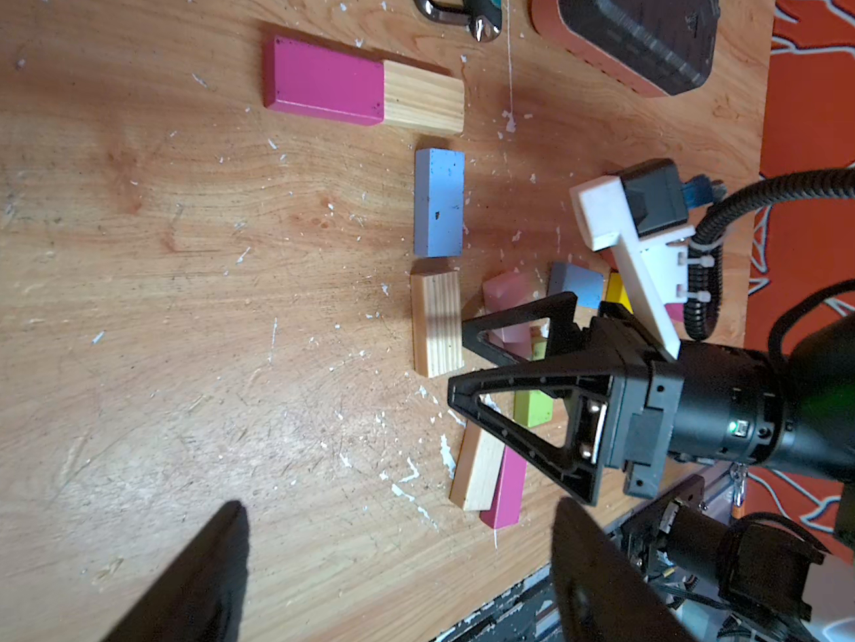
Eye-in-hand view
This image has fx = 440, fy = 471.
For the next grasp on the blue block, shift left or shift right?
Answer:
right
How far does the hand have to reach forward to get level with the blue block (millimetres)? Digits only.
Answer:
189
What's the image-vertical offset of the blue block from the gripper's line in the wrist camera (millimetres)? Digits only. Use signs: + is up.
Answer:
4
